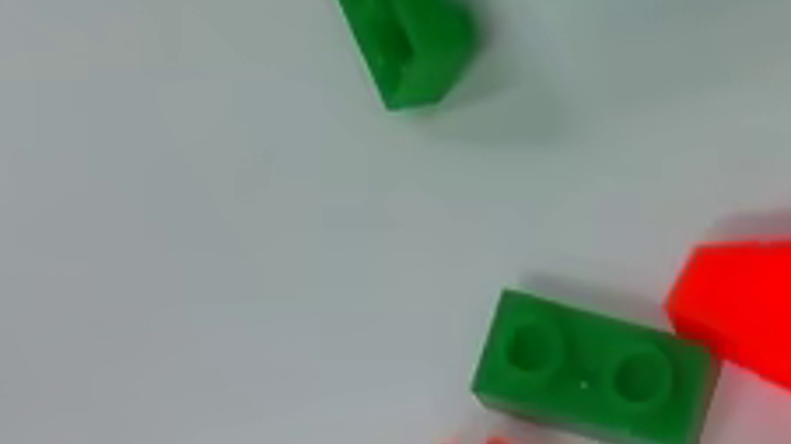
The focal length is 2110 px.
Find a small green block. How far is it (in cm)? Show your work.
Position in the image: (579, 372)
Opposite edges: (489, 346), (705, 406)
Size in the image = √((705 - 489)² + (406 - 346)²) = 224 px
Real size ≈ 3.1 cm
Distance from the camera = focal length · real size / size in the image = 2110 · 3.1 / 224 = 29.2 cm
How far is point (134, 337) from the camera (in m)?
0.320
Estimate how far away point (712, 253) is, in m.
0.293
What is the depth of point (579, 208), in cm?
31.4
